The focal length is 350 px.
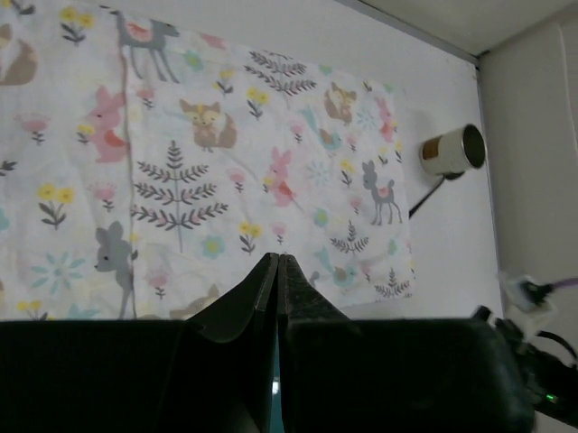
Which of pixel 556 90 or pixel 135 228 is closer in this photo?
pixel 135 228

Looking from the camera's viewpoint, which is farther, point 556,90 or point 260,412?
point 556,90

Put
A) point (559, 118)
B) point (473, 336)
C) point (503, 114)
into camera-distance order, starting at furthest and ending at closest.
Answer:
point (503, 114)
point (559, 118)
point (473, 336)

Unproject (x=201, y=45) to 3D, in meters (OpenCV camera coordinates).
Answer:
(-0.105, -0.207, 0.411)

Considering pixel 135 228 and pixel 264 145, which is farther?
pixel 264 145

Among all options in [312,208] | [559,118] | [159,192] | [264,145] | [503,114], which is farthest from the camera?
[503,114]

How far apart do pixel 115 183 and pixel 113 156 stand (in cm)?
2.7

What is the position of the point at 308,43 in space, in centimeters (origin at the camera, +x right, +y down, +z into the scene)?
(2.4, -25.7, 50.8)

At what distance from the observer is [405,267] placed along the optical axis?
575 millimetres

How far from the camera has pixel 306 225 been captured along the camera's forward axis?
1.541 ft

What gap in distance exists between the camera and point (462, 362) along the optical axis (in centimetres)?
3.1

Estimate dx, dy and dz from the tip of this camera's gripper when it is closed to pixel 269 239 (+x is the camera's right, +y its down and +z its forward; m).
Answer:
(-0.021, 0.006, 0.286)

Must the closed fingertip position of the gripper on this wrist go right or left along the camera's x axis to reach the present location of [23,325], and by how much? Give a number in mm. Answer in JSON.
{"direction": "left", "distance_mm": 20}

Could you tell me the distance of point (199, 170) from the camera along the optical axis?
1.288ft

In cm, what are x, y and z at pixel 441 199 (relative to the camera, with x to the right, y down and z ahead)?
(27.7, -4.0, 65.2)

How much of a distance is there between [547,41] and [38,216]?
36.81 inches

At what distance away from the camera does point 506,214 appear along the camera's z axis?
2.589ft

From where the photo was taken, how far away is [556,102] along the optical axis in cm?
71.1

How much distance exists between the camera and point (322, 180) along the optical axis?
49.2 cm

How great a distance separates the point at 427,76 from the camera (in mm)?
673

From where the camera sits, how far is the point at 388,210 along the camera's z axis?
0.57 metres

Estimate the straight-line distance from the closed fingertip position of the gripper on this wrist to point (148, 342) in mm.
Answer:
117

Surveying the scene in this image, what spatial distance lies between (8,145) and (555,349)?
940 millimetres

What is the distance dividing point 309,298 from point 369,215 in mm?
462

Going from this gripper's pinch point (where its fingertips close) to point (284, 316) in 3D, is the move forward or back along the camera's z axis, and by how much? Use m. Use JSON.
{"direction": "back", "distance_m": 0.070}

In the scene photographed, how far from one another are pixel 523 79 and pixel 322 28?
0.51 metres

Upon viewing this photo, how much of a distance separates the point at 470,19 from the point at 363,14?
0.833ft
